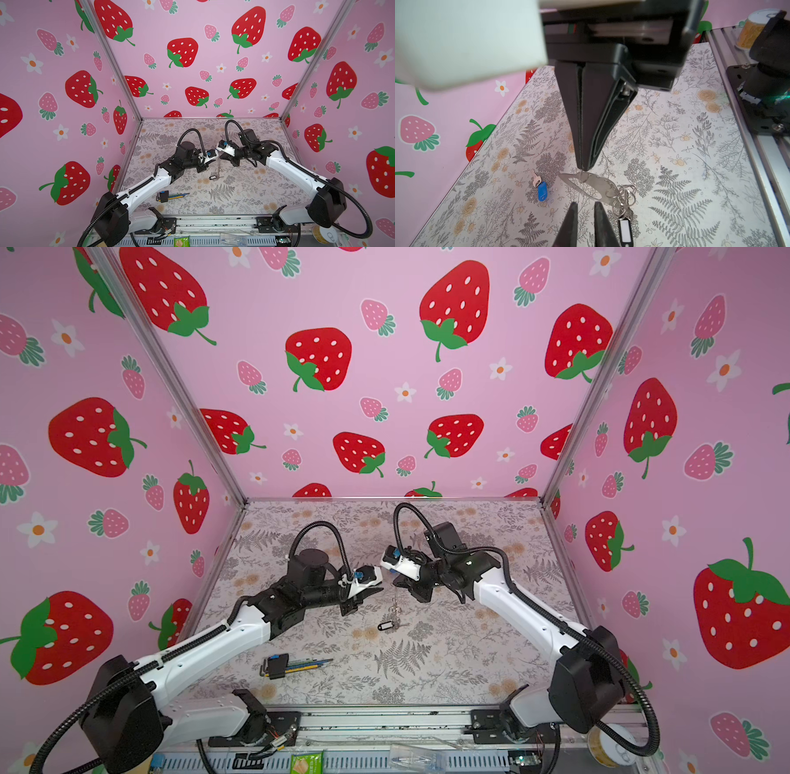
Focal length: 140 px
### How much farther forward along the tool axis is the blue-tagged key at (541, 189) than the fingertips?
[a] 37 cm
[b] 166 cm
[c] 17 cm
[d] 78 cm
[c]

### Compared with the jaws, is the blue-tagged key at (541, 189) on the left or the right?
[a] left
[b] right
[a]

